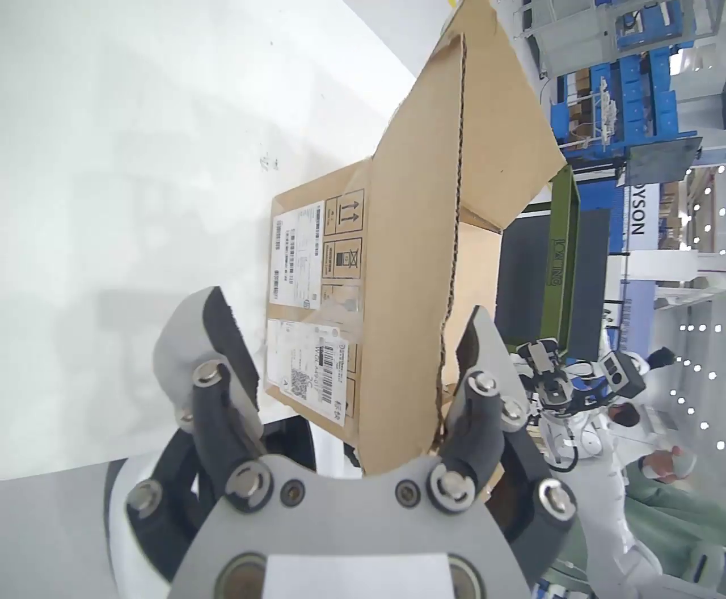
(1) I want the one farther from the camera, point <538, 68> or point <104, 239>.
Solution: Point <538, 68>.
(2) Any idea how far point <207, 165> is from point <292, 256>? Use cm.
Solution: Approximately 12.6 centimetres.
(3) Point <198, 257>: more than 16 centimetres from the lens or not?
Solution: Yes.
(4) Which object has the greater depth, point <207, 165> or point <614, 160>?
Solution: Point <614, 160>.
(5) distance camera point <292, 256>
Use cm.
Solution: Approximately 28.3 centimetres.
